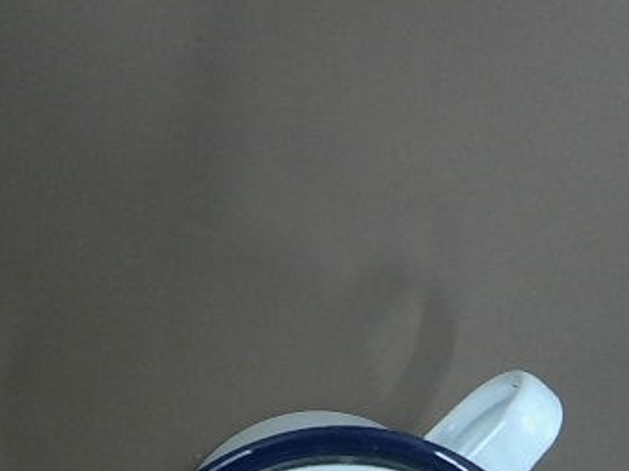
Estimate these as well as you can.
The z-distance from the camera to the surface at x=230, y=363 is 291 mm.
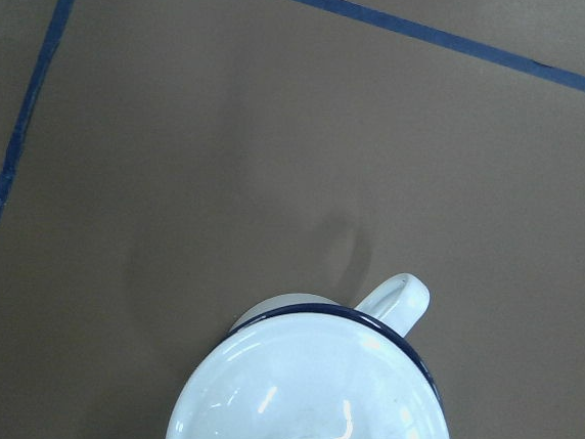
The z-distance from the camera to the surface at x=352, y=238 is 300 mm.
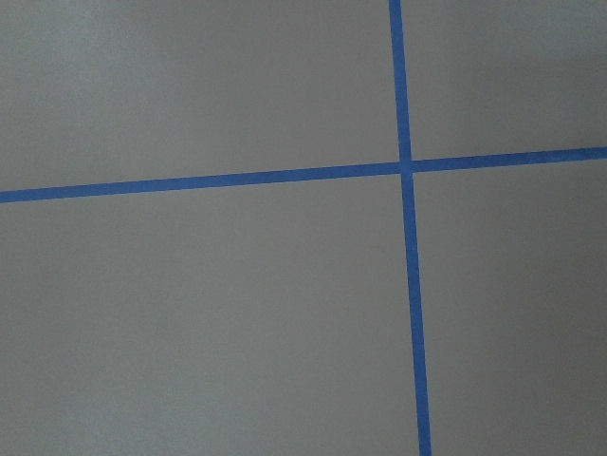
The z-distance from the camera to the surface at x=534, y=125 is 364 mm.
